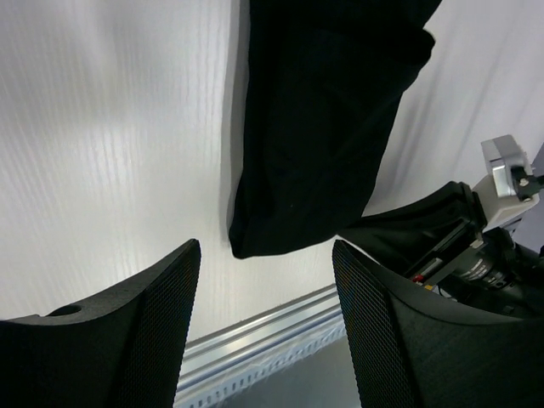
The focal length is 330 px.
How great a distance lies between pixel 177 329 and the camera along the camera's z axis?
113 millimetres

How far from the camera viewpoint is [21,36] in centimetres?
15.6

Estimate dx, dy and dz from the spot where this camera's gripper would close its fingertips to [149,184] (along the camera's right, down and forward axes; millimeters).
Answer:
(-81, -33, 79)

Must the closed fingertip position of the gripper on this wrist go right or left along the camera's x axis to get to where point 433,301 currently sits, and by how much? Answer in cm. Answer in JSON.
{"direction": "right", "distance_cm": 4.3}

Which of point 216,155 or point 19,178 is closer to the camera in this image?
point 19,178

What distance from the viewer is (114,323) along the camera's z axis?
68 millimetres

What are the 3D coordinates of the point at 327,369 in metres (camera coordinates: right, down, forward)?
(0.093, 0.278, 0.564)

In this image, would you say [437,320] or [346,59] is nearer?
[437,320]

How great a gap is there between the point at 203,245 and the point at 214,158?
0.08 m

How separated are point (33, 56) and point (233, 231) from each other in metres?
0.18

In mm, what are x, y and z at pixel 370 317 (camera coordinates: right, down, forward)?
(29, 33, 99)

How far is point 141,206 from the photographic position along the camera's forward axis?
0.23m

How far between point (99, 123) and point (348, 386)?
67.4 centimetres

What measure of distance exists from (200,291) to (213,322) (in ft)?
0.17

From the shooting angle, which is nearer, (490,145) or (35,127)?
(35,127)

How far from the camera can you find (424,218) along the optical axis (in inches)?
12.19

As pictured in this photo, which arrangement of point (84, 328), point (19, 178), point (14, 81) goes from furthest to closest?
1. point (19, 178)
2. point (14, 81)
3. point (84, 328)

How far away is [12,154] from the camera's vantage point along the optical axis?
0.18 metres

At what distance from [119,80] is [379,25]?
0.582ft

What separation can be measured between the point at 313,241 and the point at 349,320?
198mm

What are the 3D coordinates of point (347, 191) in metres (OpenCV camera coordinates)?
(0.069, -0.013, 0.312)

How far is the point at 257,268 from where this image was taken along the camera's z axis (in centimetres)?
33.4

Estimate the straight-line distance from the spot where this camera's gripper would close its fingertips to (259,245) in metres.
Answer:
0.14

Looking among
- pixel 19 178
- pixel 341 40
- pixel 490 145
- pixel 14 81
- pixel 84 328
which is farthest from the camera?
pixel 490 145

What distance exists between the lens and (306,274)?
1.270 ft

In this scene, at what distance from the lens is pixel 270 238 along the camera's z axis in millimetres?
292

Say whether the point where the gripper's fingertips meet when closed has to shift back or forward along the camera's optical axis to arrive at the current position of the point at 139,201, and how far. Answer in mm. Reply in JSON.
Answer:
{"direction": "forward", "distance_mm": 81}
